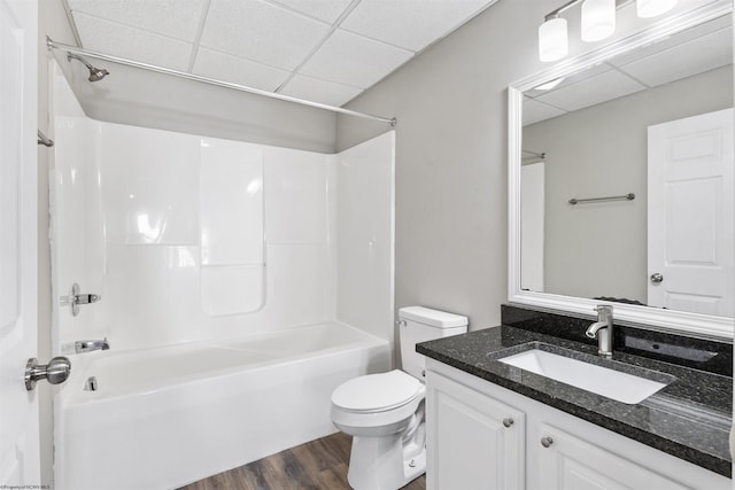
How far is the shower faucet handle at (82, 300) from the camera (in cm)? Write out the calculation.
Edges: (94, 293), (73, 316)
Actual size ≈ 15.5 cm
Apparent size = sqrt((94 - 73)^2 + (316 - 293)^2) = 31 px
Focal length ≈ 370 px
Distance = focal length * actual size / apparent size = 370 * 15.5 / 31 = 185.0 cm
